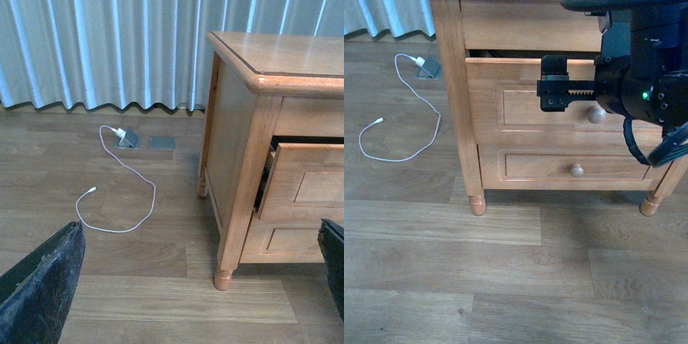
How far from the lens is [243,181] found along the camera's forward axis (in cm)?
47.6

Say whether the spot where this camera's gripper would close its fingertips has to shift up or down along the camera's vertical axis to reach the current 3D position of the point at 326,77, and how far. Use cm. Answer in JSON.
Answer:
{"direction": "up", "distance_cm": 14.8}

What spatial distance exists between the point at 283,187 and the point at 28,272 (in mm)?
470

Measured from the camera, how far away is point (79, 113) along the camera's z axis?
5.110ft

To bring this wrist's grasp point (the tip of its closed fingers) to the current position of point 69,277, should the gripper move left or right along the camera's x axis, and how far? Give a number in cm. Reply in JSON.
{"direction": "left", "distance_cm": 4.1}

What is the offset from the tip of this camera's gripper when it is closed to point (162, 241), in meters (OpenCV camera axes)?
(-0.033, 0.174, 0.703)

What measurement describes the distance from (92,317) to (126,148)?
2.533 ft

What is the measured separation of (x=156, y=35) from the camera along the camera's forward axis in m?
1.386

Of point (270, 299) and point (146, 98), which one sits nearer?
point (270, 299)

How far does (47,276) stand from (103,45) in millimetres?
1505

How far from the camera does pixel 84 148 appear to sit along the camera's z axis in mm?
1238

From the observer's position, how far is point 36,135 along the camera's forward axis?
1.334 metres

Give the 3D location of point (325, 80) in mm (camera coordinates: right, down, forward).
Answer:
(203, -120, 378)

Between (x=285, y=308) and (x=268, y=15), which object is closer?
(x=285, y=308)

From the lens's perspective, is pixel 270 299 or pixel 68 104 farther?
pixel 68 104

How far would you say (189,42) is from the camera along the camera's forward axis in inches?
55.47

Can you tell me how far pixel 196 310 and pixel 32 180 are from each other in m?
0.745

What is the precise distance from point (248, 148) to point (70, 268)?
386mm

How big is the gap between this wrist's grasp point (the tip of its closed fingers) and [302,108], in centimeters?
37.0

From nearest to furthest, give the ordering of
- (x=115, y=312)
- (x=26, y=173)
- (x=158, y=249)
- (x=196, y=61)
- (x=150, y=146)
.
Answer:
(x=115, y=312) < (x=158, y=249) < (x=26, y=173) < (x=150, y=146) < (x=196, y=61)

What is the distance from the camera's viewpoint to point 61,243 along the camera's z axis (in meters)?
0.083

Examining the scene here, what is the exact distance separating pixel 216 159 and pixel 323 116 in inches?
12.89

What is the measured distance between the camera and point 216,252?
77.4 centimetres

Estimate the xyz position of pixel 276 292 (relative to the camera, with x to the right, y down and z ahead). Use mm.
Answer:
(248, 286, 670)

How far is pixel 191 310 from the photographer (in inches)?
24.79

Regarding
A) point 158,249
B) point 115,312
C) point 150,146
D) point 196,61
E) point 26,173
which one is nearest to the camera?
point 115,312

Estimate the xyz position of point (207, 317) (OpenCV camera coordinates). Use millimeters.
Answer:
(77, 317, 618)
